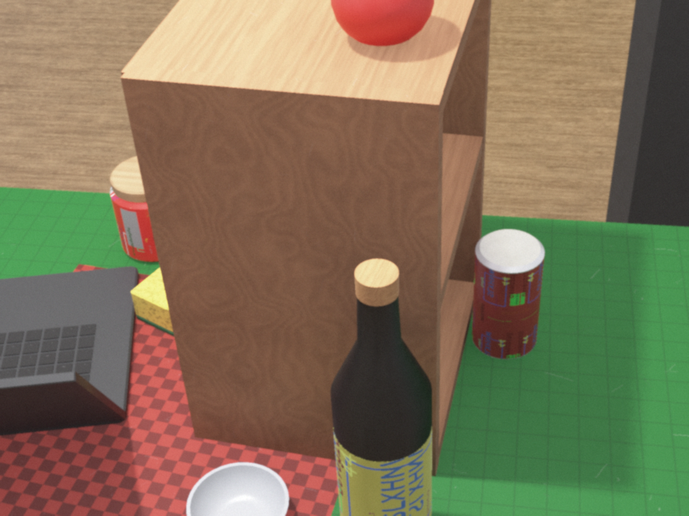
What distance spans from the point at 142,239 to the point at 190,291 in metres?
0.327

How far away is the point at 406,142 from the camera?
73.3 cm

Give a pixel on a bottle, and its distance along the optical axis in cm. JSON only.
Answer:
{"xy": [382, 408], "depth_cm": 75.0}

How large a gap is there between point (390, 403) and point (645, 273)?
0.513m

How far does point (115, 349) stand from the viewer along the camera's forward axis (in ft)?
3.562

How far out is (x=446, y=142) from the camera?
101.1 centimetres

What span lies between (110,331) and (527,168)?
6.676 feet

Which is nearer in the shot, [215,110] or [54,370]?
[215,110]

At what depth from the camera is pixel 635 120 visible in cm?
204.0

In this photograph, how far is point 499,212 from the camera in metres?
2.813

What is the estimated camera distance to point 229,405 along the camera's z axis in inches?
37.84

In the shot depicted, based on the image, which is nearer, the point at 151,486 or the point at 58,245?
the point at 151,486

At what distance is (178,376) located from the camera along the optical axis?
1.068 m

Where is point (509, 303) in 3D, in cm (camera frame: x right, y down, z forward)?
(15.9, 4.4, 101.1)

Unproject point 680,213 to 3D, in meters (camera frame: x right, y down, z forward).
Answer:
(0.648, -0.086, 2.028)

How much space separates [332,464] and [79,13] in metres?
3.254

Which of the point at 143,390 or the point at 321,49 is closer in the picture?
the point at 321,49

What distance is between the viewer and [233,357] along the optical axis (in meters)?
0.918
